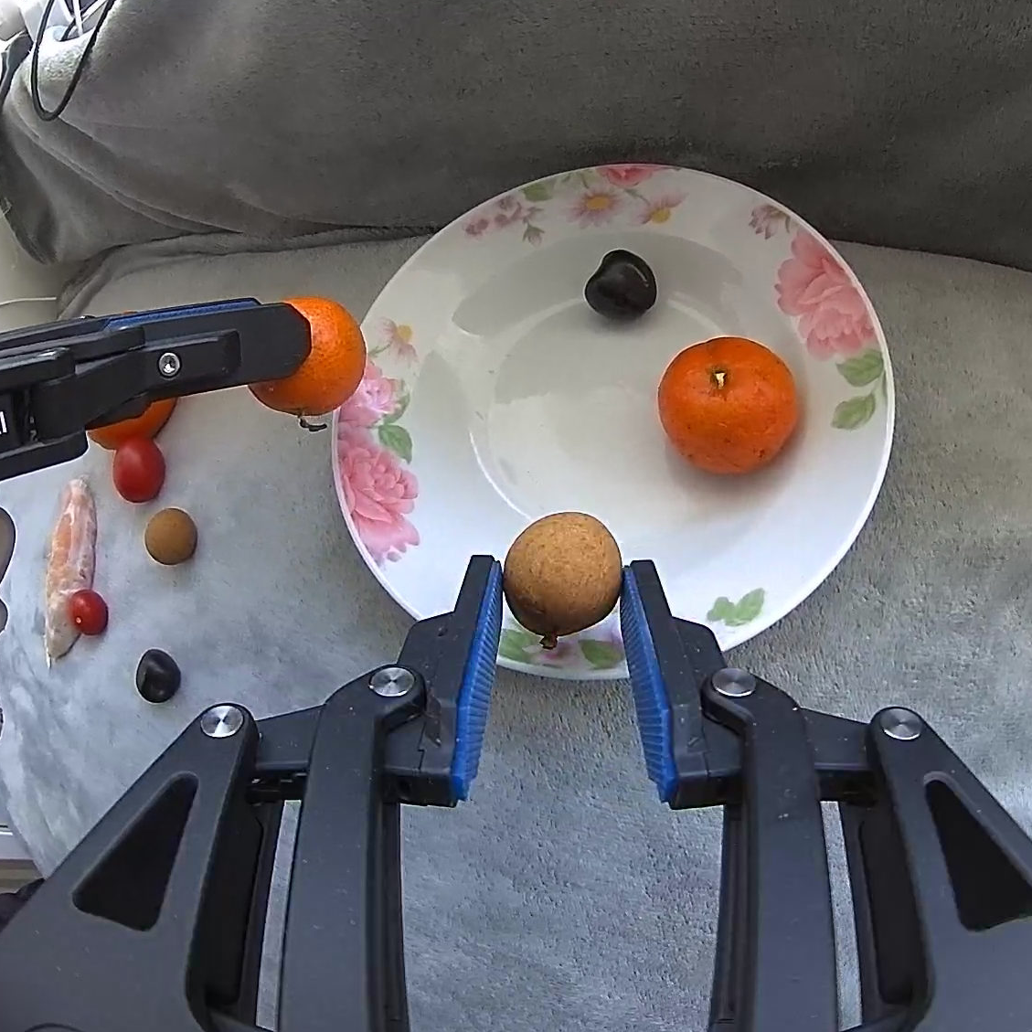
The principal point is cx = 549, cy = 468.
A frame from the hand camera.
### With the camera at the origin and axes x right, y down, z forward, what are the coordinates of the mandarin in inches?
(1.8, -0.3, 5.7)

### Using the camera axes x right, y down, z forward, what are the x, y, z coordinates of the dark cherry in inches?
(0.9, -2.0, 7.4)

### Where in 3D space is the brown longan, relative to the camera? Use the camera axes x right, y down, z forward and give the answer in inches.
(0.1, 1.2, 4.4)

